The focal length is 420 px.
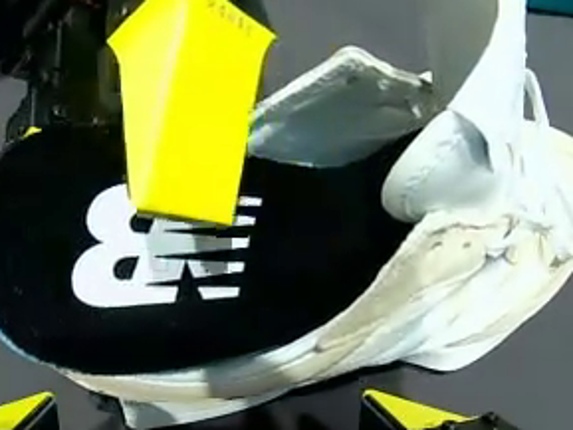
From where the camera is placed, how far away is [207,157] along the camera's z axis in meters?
0.074

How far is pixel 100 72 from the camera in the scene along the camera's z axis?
0.363 ft

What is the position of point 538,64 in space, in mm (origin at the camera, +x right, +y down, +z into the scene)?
(230, -136, 310)

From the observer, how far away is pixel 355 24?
30.6 centimetres

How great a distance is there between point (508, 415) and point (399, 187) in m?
0.171

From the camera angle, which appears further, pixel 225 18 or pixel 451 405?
pixel 451 405

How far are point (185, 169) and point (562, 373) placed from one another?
0.238 metres

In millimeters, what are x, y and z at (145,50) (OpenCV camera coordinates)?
(-24, -30, 69)

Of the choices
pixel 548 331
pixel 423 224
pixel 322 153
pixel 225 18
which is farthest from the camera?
pixel 548 331

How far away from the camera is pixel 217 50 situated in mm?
72

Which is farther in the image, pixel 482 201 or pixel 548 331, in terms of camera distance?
pixel 548 331

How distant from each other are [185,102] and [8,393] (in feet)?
0.634

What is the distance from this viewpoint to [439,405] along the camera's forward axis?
7.26 inches

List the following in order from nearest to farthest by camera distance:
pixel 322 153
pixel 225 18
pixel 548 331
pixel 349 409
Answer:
pixel 225 18
pixel 322 153
pixel 349 409
pixel 548 331

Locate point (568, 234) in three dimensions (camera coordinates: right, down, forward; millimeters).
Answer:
(129, 6, 160)

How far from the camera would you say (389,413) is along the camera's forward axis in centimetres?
10.0

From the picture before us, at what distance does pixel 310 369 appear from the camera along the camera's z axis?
11.2 centimetres

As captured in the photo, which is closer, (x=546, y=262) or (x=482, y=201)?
(x=482, y=201)

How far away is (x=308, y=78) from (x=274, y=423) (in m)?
0.147

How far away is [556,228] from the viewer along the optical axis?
0.512 feet

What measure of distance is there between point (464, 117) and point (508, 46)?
1.9cm

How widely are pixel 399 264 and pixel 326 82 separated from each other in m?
0.060

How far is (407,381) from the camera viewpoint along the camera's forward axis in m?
0.189
